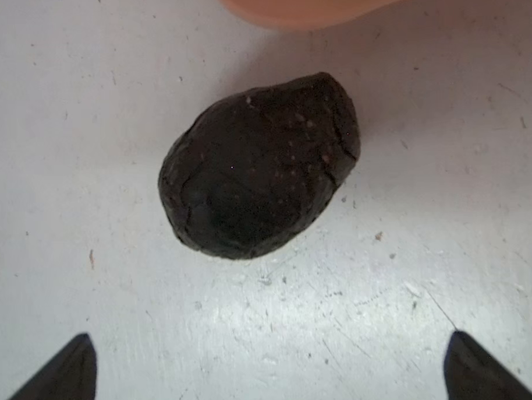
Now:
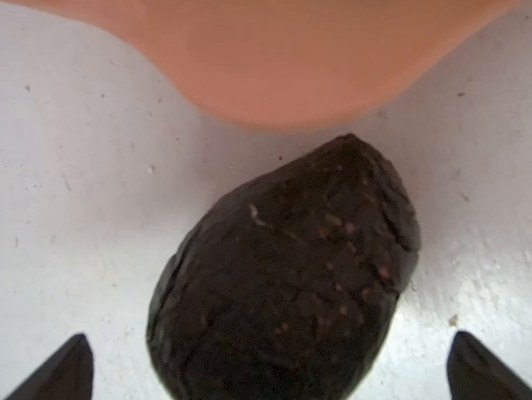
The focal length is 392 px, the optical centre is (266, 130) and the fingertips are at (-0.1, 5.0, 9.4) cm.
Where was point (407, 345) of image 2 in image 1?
[341, 247]
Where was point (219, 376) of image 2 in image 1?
[205, 193]
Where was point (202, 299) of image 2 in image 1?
[203, 144]
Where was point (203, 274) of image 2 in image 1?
[207, 129]
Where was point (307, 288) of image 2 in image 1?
[272, 152]
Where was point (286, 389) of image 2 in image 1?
[246, 210]
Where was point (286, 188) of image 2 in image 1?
[273, 91]
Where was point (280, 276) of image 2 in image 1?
[256, 139]
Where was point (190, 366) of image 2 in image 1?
[187, 184]
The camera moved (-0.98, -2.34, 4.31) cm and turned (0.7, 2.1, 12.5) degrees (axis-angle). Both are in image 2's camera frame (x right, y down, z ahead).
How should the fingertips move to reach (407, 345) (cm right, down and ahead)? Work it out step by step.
In image 1: (341, 247)
Lens distortion: small
Corrected for the turn = (341, 247) rotated by (-0.7, -2.1, -12.5) degrees = (350, 234)
Shift in y = 234 - 345 = -111 px
Pixels from centre = 234 - 130 = 104 px
Depth = (focal length * move down - pixels from centre * move ahead) / shift = (392 * (-2.34) - 104 * 4.31) / (-111) = (-917.28 - 448.24) / (-111) = -1365.52 / (-111) = 12.3 cm
Right of the camera ~ 4.4 cm
Down from the camera ~ 6.3 cm
Offset = (right, down, depth) - fingertips = (4.4, 6.3, 12.3) - (-0.1, 5.0, 9.4) = (4.5, 1.3, 2.9) cm
Would the fingertips close on that exact spot? no
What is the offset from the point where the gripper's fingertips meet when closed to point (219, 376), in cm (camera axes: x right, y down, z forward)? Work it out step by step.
In image 1: (205, 193)
Lens distortion: small
Corrected for the turn = (205, 193) rotated by (-0.7, -2.1, -12.5) degrees = (206, 212)
Shift in y = 212 - 376 = -164 px
Pixels from centre = 212 - 130 = 82 px
Depth = (focal length * move down - pixels from centre * move ahead) / shift = (392 * (-2.34) - 82 * 4.31) / (-164) = (-917.28 - 353.42) / (-164) = -1270.7 / (-164) = 7.7 cm
Right of the camera ~ -0.9 cm
Down from the camera ~ 4.5 cm
Offset = (right, down, depth) - fingertips = (-0.9, 4.5, 7.7) - (-0.1, 5.0, 9.4) = (-0.8, -0.5, -1.7) cm
Would the fingertips close on that exact spot? maybe
